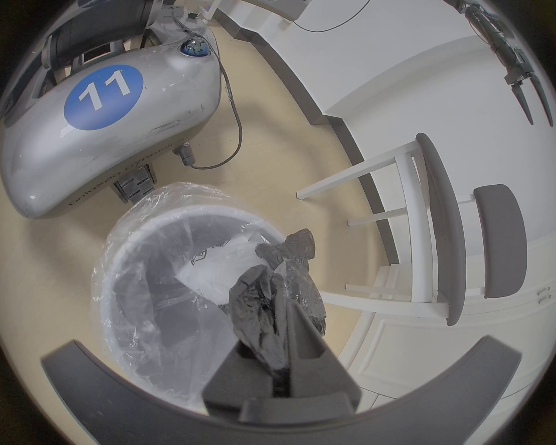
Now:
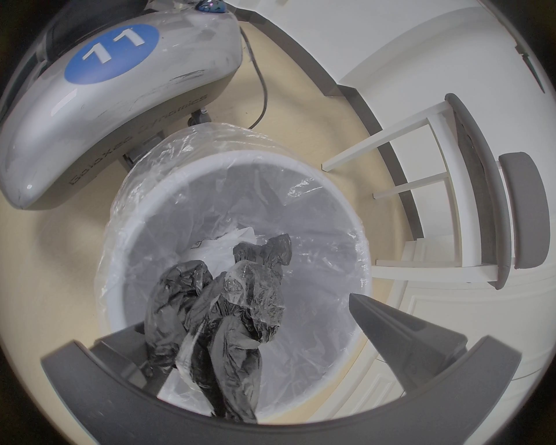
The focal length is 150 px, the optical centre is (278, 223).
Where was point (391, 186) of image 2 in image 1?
[368, 213]
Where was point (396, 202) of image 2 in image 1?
[372, 228]
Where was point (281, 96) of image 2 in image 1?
[266, 124]
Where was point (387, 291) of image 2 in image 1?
[357, 316]
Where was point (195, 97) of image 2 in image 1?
[173, 140]
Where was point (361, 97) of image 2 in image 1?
[346, 127]
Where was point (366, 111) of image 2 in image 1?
[350, 141]
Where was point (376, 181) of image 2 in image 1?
[352, 208]
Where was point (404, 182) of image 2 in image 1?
[381, 210]
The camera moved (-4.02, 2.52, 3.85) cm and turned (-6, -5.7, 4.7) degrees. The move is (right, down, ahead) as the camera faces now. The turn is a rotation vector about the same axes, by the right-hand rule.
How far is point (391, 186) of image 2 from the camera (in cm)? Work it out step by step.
Same point in image 1: (368, 213)
Lens distortion: too large to triangulate
Estimated depth ~ 83.9 cm
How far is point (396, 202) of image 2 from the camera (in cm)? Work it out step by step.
Same point in image 1: (372, 228)
Lens distortion: too large to triangulate
Estimated depth ~ 84.6 cm
